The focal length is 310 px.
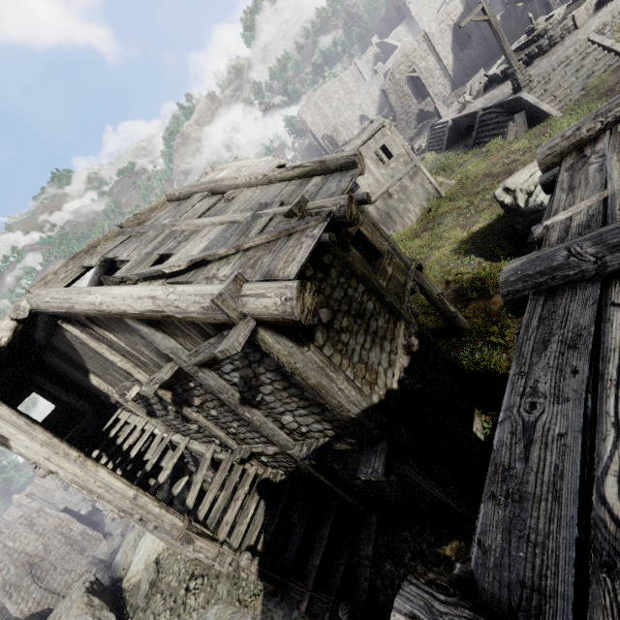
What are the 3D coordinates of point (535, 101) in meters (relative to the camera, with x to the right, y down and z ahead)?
(11.56, -10.72, 15.91)

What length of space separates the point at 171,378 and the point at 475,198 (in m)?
15.7

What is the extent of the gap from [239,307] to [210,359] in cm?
192

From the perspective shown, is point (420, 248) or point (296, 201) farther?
point (420, 248)

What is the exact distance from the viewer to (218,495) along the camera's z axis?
12883 mm

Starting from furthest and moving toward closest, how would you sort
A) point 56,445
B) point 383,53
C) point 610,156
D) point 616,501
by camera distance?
point 383,53, point 56,445, point 610,156, point 616,501

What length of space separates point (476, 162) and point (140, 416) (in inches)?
840

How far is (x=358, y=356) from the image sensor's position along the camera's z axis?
5391mm

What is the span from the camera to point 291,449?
6.62 meters

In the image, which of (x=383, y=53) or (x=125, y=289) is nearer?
(x=125, y=289)

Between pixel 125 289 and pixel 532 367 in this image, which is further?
pixel 125 289

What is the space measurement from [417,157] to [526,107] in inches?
232

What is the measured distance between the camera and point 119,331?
21.0 ft

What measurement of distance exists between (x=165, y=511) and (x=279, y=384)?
4515mm

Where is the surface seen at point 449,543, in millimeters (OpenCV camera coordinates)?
(2732, 4566, 6051)

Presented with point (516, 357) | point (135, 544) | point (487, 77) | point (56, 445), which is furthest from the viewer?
point (487, 77)

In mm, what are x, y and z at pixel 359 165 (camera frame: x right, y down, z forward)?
(1136, -3298, 7059)

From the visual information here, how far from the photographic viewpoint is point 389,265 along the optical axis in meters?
7.49

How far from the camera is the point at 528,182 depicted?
9.63 meters

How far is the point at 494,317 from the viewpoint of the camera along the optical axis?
9.23 meters

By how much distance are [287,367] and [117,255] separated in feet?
17.3

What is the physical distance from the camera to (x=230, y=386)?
609 cm

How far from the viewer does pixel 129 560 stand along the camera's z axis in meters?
14.7
